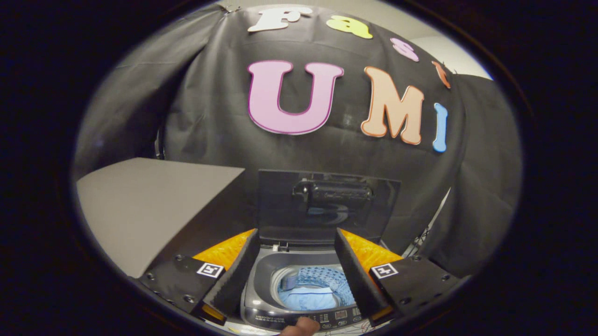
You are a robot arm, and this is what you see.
How far away does the washing machine lid near (327, 205) sit from the point where this was shot? Report lengths in meters. Answer: 0.332
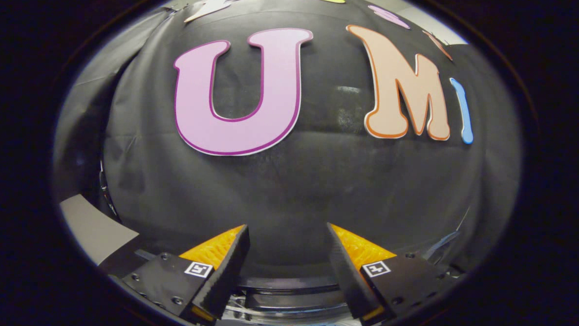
How far away does the spot at (192, 196) sit from the point where this was shot? Report lengths in meters. Answer: 0.278
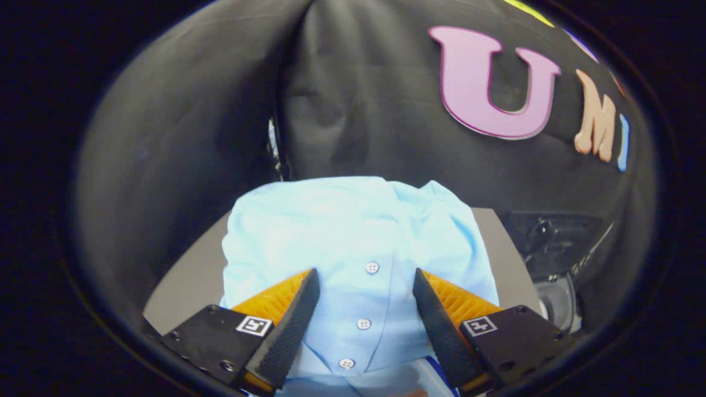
How far away does the spot at (477, 200) sit from the point where this was shot? Report lengths in meters. Answer: 0.442
